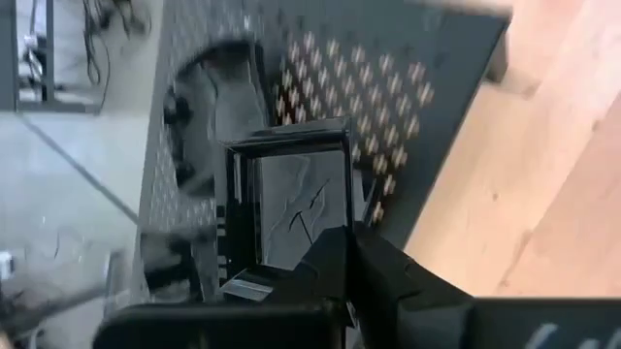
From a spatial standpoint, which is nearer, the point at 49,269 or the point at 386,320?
the point at 386,320

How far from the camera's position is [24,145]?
3008 mm

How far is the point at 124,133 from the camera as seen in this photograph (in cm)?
212.1

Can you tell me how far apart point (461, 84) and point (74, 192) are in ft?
10.794

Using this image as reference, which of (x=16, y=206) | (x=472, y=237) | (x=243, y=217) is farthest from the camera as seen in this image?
(x=16, y=206)

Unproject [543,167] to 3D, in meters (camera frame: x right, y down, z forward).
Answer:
(0.184, -0.008, 0.248)

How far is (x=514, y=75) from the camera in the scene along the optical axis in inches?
9.84

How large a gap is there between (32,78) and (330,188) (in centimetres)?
284.0

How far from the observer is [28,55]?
6.793 ft

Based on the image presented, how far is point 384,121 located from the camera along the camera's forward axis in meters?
0.156

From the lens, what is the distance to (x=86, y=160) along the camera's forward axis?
2.459 m

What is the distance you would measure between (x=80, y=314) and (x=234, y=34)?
3.404 meters

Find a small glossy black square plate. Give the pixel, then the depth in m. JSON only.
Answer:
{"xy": [292, 207], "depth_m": 0.136}

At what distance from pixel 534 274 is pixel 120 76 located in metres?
2.425

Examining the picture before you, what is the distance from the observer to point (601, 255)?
23.6 cm

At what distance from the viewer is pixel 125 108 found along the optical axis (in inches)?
81.47

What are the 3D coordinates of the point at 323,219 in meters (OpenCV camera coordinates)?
(0.004, 0.017, 0.130)

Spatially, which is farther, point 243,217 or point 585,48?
point 585,48
